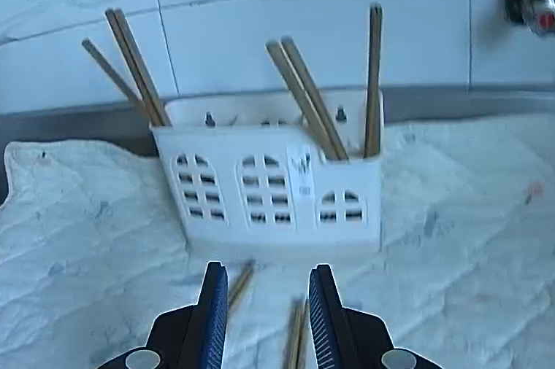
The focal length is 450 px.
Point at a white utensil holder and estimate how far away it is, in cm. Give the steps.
Pixel: (254, 187)
Endpoints: (168, 186), (381, 173)
Size in the image = √((381 − 168)² + (186 − 173)²) = 213 px
Real size ≈ 19.0 cm
Distance from the camera = focal length × real size / size in the image = 450 × 19.0 / 213 = 40.1 cm
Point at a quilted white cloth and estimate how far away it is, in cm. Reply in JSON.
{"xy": [505, 273], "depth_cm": 34.7}
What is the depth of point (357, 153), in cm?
36.8
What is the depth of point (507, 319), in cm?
30.3
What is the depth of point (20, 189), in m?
0.61
